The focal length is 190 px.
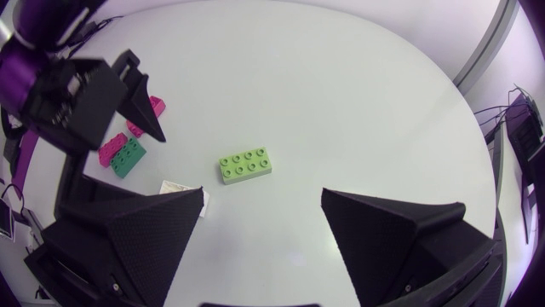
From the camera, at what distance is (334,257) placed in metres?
0.202

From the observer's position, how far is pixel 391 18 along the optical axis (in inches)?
18.99

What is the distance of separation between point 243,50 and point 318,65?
161mm

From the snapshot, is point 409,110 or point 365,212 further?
point 409,110

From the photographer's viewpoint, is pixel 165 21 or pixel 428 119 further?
pixel 165 21

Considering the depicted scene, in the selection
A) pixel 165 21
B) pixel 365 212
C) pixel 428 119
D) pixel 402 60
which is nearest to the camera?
pixel 365 212

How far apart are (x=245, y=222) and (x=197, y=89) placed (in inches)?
9.50

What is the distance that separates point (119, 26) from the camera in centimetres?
53.4

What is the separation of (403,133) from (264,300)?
0.345m

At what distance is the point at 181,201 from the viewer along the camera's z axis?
0.085m

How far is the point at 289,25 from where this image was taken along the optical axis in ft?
1.451

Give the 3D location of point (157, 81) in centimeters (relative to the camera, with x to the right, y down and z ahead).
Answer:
(-22.2, -12.8, 34.3)

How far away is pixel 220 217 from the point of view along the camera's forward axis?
0.746ft

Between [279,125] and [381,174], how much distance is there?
0.175 meters

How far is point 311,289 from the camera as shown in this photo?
18.3cm

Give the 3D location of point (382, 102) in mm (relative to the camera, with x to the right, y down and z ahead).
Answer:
(226, -79, 320)

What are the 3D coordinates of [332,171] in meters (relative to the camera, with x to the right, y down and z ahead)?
(0.093, 0.039, 0.257)

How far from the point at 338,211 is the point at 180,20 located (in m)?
0.647

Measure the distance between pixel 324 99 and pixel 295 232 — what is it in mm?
219

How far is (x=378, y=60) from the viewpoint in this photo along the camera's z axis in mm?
386

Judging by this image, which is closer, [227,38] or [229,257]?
[229,257]

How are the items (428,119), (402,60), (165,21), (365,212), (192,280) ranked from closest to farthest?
(365,212) → (192,280) → (428,119) → (402,60) → (165,21)

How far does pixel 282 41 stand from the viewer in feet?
1.313
